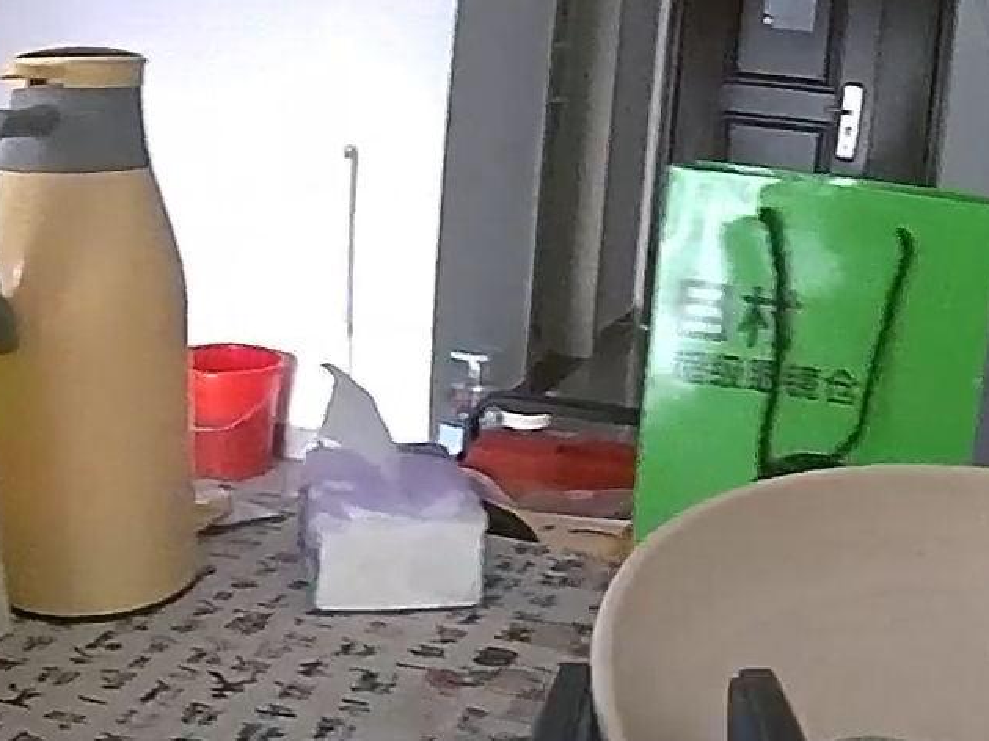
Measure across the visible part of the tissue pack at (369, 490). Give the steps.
Actual size ≈ 11.4 cm
Edges: (299, 490), (478, 490)
Size in pixels = 478 − 299 = 179 px
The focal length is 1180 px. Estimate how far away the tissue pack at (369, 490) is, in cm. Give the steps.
Depth = focal length × actual size / size in pixels = 1180 × 11.4 / 179 = 75.2 cm
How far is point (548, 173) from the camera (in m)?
4.208
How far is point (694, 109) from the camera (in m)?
5.161
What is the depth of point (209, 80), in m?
3.025
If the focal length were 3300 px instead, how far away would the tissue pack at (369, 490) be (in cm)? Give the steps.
Depth = focal length × actual size / size in pixels = 3300 × 11.4 / 179 = 210.2 cm
